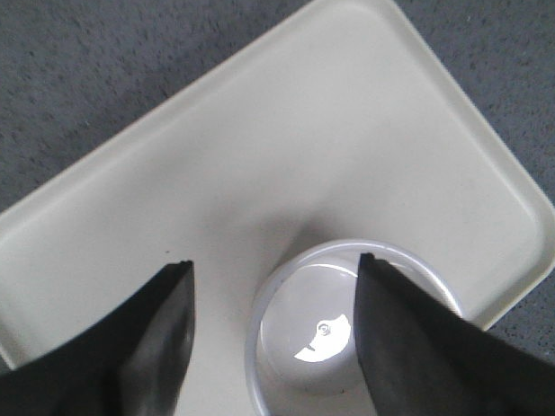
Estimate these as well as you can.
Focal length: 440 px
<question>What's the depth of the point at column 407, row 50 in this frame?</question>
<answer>11.3 in.</answer>
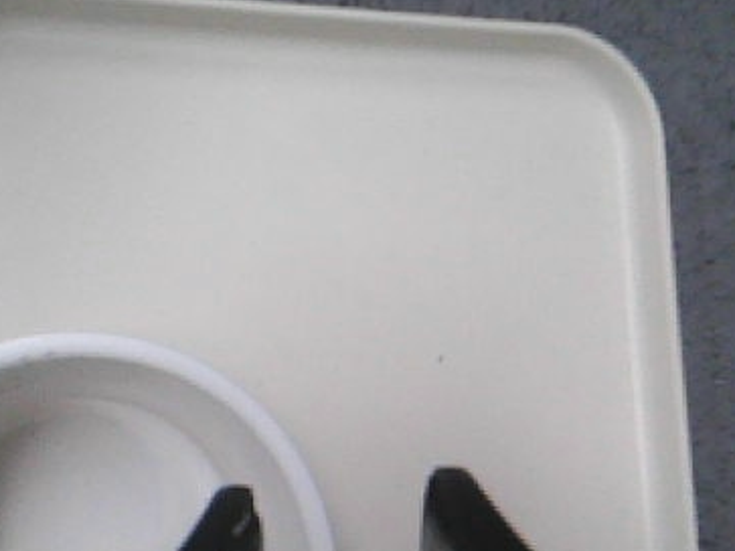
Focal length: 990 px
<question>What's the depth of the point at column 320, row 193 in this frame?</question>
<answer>11.3 in.</answer>
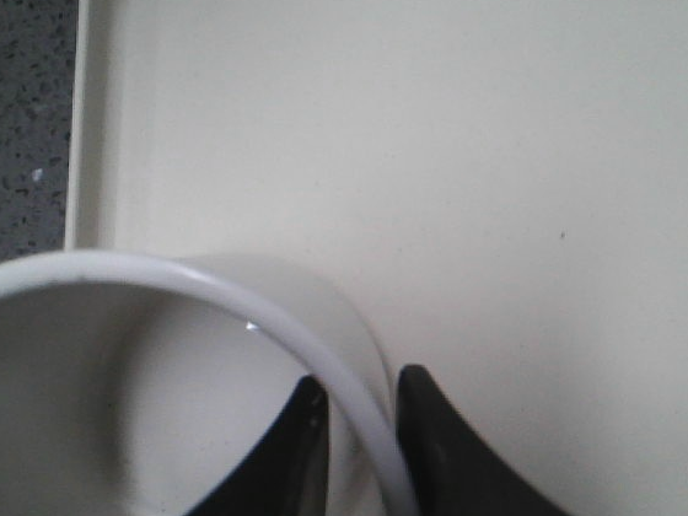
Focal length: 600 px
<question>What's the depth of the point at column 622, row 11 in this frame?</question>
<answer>7.7 in.</answer>
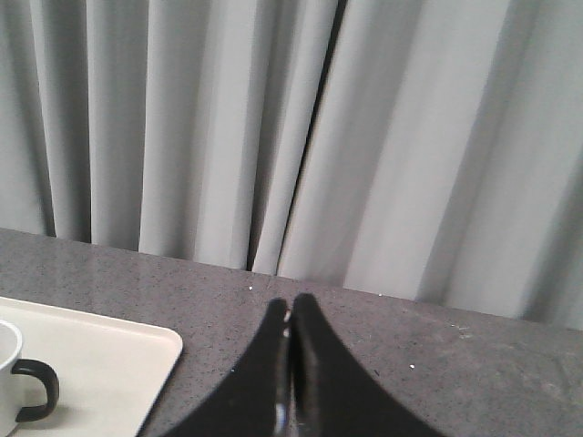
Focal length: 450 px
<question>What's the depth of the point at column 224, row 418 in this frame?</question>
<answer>2.6 in.</answer>
